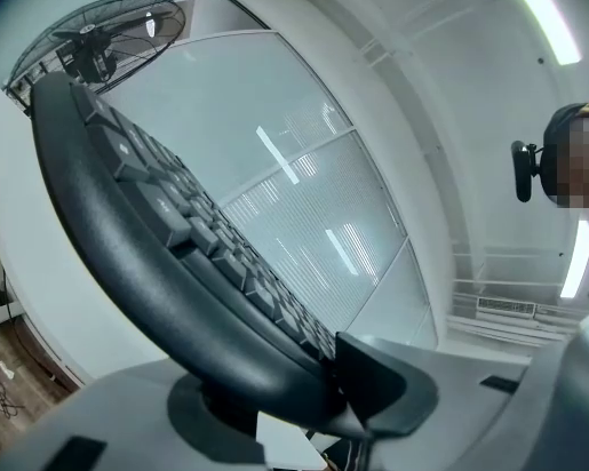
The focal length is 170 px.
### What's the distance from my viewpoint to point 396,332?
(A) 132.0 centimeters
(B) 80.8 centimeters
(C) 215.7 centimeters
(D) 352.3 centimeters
(A)

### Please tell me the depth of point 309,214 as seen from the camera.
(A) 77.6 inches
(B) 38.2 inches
(B)

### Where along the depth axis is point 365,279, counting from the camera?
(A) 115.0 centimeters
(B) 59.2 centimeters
(A)

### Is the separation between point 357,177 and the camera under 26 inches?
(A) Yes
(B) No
(B)

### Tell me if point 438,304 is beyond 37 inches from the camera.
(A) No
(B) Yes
(B)

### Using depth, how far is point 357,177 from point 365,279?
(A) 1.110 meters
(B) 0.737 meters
(B)

